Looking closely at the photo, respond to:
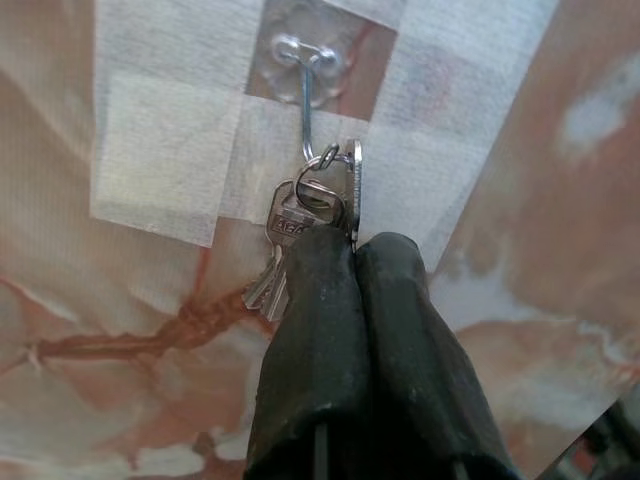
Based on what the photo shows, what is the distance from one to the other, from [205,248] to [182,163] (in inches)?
1.06

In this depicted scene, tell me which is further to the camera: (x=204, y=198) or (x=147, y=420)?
(x=147, y=420)

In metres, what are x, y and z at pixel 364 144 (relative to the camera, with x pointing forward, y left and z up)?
(0.107, -0.011, 0.026)

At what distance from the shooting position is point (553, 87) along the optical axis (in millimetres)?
103

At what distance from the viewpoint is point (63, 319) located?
0.429 feet

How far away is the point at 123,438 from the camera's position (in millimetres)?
163

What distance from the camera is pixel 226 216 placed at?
0.115 meters

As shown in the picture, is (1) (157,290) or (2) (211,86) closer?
(2) (211,86)

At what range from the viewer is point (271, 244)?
0.396 ft

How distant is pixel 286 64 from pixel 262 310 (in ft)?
0.251

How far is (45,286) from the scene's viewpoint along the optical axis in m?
0.124

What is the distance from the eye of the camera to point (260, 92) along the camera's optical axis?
99 millimetres

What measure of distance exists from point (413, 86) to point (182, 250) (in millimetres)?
80

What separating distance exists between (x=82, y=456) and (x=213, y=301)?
0.336ft

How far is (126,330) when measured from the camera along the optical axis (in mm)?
135

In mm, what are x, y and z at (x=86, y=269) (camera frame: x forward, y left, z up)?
(121, 73, -8)

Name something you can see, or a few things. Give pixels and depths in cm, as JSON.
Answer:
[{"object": "hook", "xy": [306, 110], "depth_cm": 10.2}]

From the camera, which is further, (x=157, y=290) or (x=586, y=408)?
(x=586, y=408)
